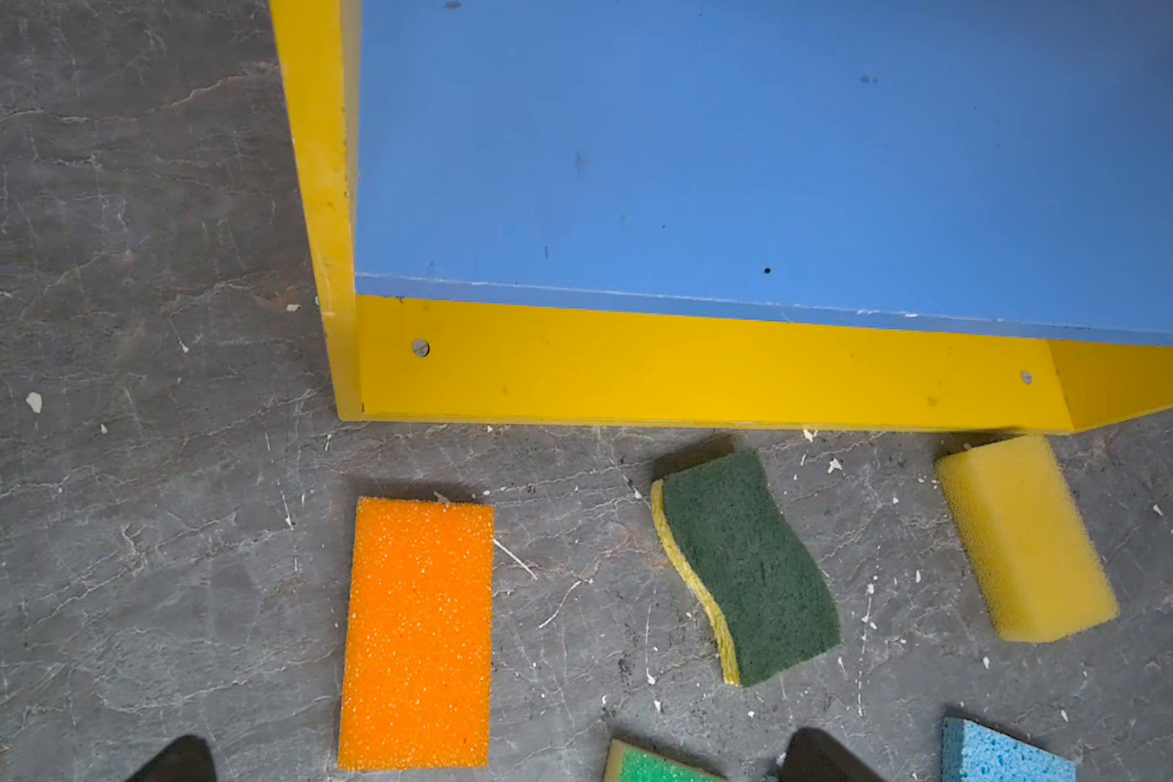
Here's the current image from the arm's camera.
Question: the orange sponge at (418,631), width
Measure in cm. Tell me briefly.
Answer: Around 6.8 centimetres, I'd say.

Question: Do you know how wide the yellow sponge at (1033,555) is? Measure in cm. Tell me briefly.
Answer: 7.0 centimetres wide.

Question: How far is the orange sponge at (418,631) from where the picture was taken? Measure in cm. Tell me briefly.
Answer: Maybe 27.7 centimetres.

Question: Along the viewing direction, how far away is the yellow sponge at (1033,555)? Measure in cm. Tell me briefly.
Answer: Roughly 35.3 centimetres from the viewpoint.

